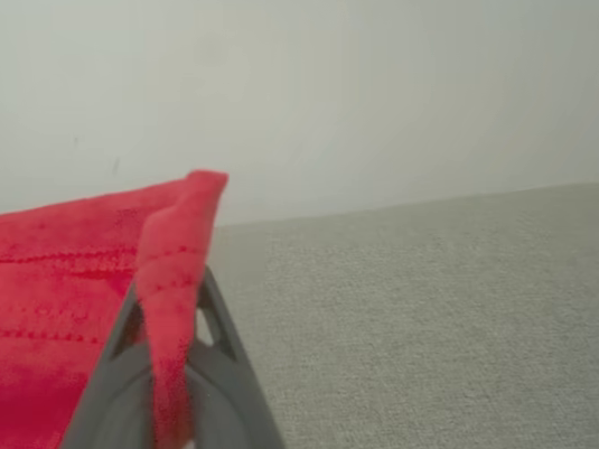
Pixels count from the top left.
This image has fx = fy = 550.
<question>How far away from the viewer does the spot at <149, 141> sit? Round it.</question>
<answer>51 centimetres</answer>
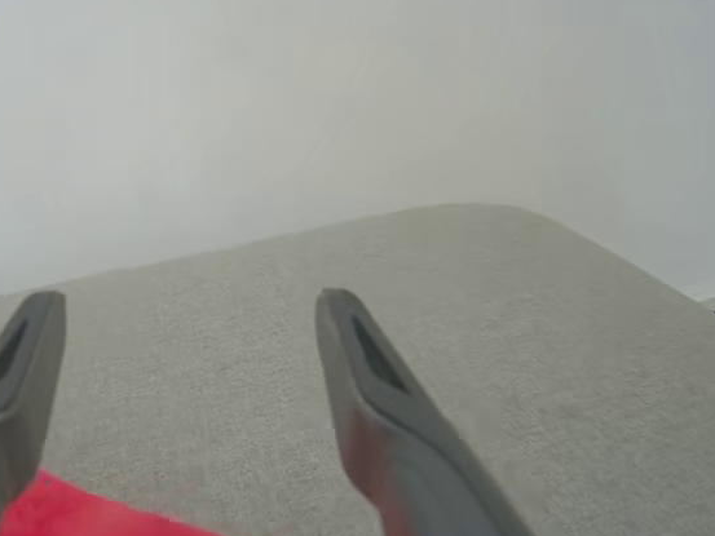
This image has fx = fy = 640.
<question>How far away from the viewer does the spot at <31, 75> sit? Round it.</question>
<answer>47 centimetres</answer>
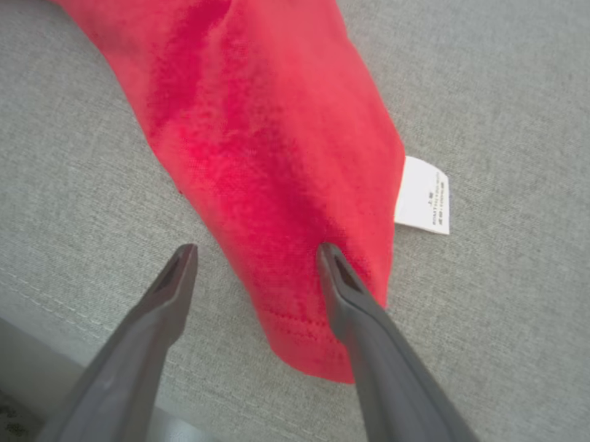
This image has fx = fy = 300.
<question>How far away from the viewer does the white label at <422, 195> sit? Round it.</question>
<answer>12 centimetres</answer>
